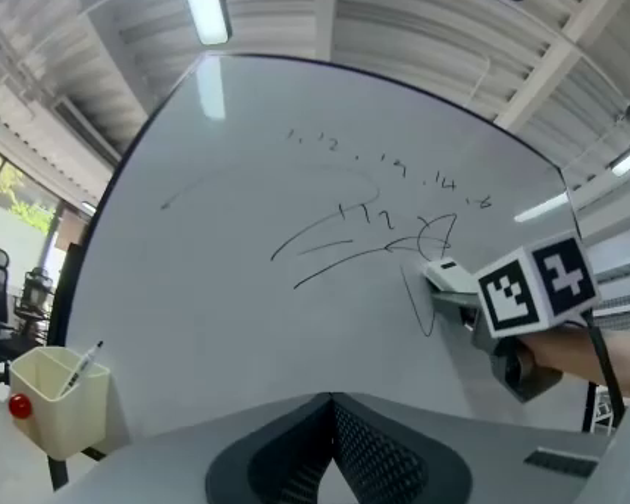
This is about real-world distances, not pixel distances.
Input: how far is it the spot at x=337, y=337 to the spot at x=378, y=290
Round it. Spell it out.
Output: nine centimetres
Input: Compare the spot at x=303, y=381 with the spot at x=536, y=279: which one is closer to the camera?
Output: the spot at x=536, y=279
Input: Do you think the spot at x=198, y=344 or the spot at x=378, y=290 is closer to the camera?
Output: the spot at x=198, y=344
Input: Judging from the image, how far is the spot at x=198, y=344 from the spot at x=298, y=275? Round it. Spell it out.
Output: sixteen centimetres
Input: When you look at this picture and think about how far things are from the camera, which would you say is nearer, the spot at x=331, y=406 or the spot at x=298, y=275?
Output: the spot at x=331, y=406
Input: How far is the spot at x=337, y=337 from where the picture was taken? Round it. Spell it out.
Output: twenty-eight centimetres
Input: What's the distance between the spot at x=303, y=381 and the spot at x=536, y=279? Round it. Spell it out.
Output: twenty-seven centimetres
